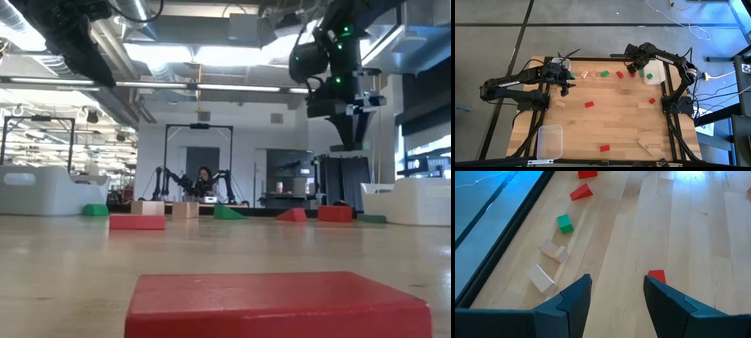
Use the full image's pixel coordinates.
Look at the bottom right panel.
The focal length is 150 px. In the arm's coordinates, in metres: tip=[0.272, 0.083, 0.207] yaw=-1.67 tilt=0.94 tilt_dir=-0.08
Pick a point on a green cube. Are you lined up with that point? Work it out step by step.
Green cube: pixel (565, 223)
Spot straight below the gripper: (613, 327)
Gap right in the image ≈ -0.115 m
Gap up in the image ≈ 0.234 m
Image right, in the arm's axes = (cos(yaw), sin(yaw)) = (cos(-1.67), sin(-1.67)) = (-0.099, -0.995)
Image up, in the arm's axes = (-sin(yaw), cos(yaw)) = (0.995, -0.099)
Move = gap right × image right + gap up × image up = -0.115 × (-0.099, -0.995) + 0.234 × (0.995, -0.099) = (0.244, 0.091) m
New position = tip + move = (0.272, 0.083) + (0.244, 0.091) = (0.516, 0.174) m
Distance to move = √(0.244² + 0.091²) = 0.260 m
Lined up (within 0.02 m)? 0.260 ≥ 0.02, so no
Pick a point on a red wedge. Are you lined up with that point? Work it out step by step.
Red wedge: pixel (581, 192)
Spot straight below the gripper: (613, 327)
Gap right in the image ≈ -0.083 m
Gap up in the image ≈ 0.356 m
Image right, in the arm's axes = (cos(yaw), sin(yaw)) = (cos(-1.67), sin(-1.67)) = (-0.099, -0.995)
Image up, in the arm's axes = (-sin(yaw), cos(yaw)) = (0.995, -0.099)
Move = gap right × image right + gap up × image up = -0.083 × (-0.099, -0.995) + 0.356 × (0.995, -0.099) = (0.362, 0.047) m
New position = tip + move = (0.272, 0.083) + (0.362, 0.047) = (0.634, 0.130) m
Distance to move = √(0.362² + 0.047²) = 0.365 m
Lined up (within 0.02 m)? 0.365 ≥ 0.02, so no
